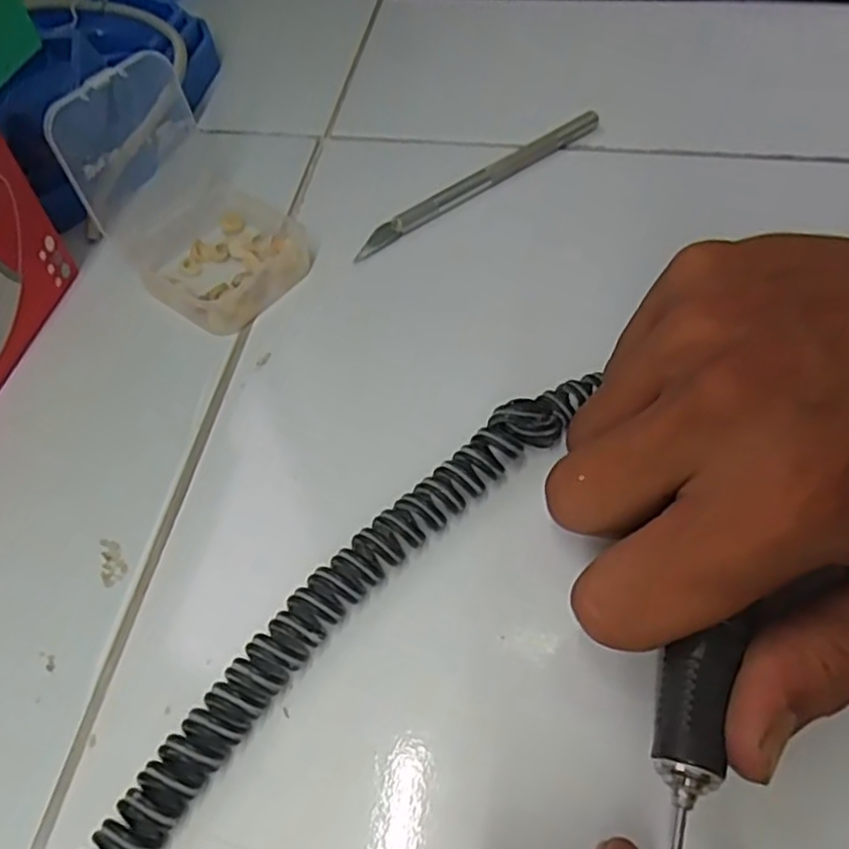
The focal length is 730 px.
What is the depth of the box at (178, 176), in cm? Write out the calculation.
Opposite edges: (84, 82), (267, 308)
Real size across the view ≈ 11.2 cm
Apparent size = sqrt((267 - 84)^2 + (308 - 82)^2) = 291 px
Depth = focal length * real size / apparent size = 730 * 11.2 / 291 = 28.1 cm
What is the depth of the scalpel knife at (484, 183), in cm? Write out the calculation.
Opposite edges: (361, 248), (598, 115)
Real size across the view ≈ 12.0 cm
Apparent size = sqrt((598 - 361)^2 + (248 - 115)^2) = 272 px
Depth = focal length * real size / apparent size = 730 * 12.0 / 272 = 32.2 cm
